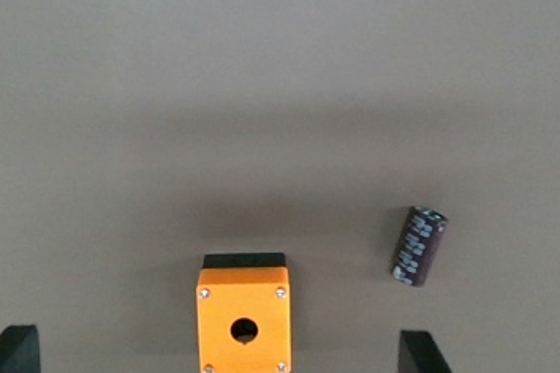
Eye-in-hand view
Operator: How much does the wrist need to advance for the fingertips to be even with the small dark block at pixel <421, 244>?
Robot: About 33.3 cm
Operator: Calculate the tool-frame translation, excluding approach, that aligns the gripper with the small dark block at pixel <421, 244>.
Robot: 14.3 cm right; 8.0 cm down
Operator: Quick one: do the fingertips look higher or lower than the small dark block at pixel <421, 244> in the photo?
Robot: Lower
